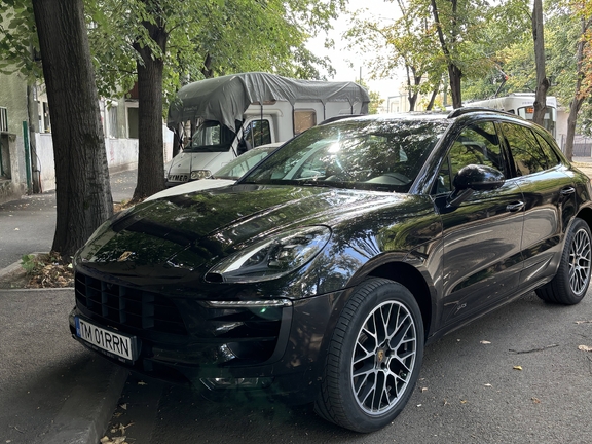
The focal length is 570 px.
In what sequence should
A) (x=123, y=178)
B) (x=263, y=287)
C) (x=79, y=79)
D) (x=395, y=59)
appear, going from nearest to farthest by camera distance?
(x=263, y=287) < (x=79, y=79) < (x=123, y=178) < (x=395, y=59)

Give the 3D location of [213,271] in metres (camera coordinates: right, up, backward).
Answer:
(-0.39, -0.23, -2.66)

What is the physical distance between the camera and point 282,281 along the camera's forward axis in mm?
2617

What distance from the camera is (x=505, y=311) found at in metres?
5.12

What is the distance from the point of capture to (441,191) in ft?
11.8

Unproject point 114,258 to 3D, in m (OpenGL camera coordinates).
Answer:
(-0.96, -0.19, -3.02)

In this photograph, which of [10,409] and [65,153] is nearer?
[10,409]

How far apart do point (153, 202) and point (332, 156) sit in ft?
4.30

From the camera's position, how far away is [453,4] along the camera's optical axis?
61.8ft

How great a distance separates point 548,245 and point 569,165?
1.15 metres

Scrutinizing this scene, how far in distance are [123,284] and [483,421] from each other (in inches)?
81.6

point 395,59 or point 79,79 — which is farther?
point 395,59

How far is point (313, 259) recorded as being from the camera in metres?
2.72

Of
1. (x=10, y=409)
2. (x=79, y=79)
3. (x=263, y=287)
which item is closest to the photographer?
(x=263, y=287)

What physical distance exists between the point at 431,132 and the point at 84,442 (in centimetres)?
282

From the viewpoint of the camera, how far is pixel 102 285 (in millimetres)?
3010

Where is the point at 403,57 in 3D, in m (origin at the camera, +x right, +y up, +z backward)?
(4.53, 6.96, -24.10)

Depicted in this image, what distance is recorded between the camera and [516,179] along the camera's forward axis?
4.27m

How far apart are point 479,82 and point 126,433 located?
45.6 m

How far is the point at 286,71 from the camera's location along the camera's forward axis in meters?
23.4

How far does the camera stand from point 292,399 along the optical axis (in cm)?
268

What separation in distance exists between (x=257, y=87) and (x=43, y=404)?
10903 millimetres

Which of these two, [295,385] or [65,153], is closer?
[295,385]
